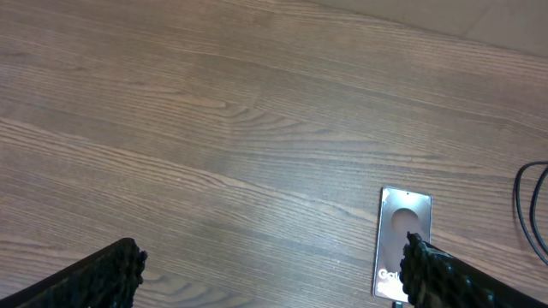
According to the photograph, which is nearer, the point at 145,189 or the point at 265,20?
the point at 145,189

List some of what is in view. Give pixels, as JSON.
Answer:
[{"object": "phone", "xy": [403, 236]}]

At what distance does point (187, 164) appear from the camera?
0.446 meters

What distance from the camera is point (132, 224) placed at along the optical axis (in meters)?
0.417

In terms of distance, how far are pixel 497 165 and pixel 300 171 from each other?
335mm

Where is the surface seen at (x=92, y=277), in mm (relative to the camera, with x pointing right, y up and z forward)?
(-48, -32, 72)

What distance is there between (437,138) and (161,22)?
544mm

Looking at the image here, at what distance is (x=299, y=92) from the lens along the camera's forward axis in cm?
49.0

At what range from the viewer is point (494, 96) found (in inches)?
19.87

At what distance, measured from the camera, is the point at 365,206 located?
0.438m

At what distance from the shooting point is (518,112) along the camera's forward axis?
497 mm

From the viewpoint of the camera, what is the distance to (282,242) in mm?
418

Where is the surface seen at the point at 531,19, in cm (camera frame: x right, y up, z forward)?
(43.9, 23.2, 47.3)

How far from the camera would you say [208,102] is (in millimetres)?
478

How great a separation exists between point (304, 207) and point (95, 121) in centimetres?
37.3

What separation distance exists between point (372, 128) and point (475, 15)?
11.02 inches

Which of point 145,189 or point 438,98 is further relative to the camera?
point 438,98
